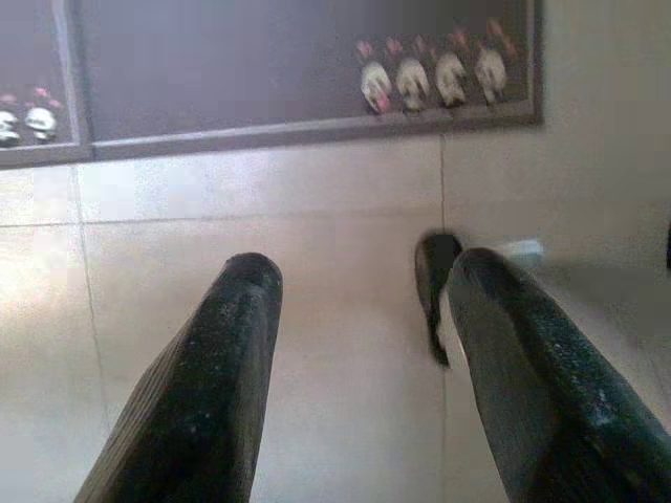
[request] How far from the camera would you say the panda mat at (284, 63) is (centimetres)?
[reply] The depth is 58.6 centimetres.
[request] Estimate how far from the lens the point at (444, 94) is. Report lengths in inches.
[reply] Around 22.6 inches.
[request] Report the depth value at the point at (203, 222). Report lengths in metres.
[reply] The camera is 0.638 metres from the point at (203, 222).
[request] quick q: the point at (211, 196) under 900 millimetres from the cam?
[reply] yes
